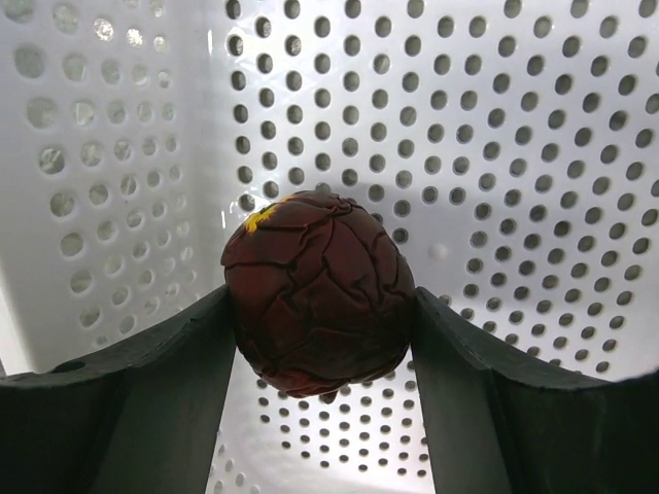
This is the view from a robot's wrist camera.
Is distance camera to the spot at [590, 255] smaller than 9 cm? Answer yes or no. no
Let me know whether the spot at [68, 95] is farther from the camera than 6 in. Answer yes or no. no
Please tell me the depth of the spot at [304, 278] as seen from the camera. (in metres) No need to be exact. It's roughly 0.12 m from the lens.
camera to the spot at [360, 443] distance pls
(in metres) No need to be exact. About 0.21 m from the camera.
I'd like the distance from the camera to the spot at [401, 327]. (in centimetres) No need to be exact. Maybe 13 cm.
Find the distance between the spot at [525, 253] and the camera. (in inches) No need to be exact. It's roughly 7 in from the lens.
